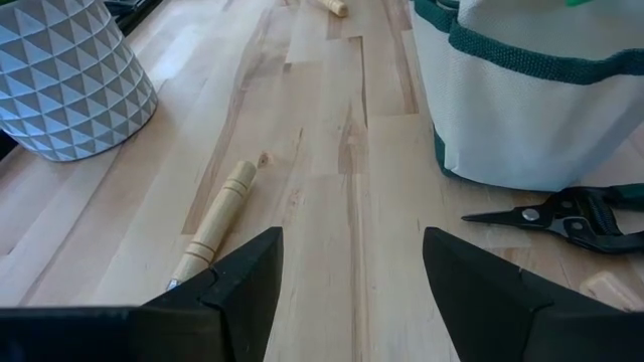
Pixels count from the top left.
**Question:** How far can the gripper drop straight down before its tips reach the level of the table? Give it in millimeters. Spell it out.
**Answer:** Seventy-nine millimetres

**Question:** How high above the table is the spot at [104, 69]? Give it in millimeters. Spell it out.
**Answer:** Sixty-four millimetres

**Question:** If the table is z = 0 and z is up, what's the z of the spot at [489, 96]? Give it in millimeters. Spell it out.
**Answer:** Seventy-seven millimetres

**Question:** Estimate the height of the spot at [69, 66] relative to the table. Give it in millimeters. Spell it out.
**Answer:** Seventy-seven millimetres

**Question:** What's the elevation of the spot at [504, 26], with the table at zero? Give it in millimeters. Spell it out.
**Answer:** One hundred six millimetres

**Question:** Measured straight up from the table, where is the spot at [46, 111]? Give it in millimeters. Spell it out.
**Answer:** Fifty-three millimetres

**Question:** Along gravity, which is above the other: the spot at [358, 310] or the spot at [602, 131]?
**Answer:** The spot at [602, 131]

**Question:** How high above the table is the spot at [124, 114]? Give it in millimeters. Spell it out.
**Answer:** Twenty-three millimetres

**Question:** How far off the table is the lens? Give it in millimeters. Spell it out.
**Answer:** One hundred seventy-four millimetres

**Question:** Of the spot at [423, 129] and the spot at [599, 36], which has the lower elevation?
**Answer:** The spot at [423, 129]

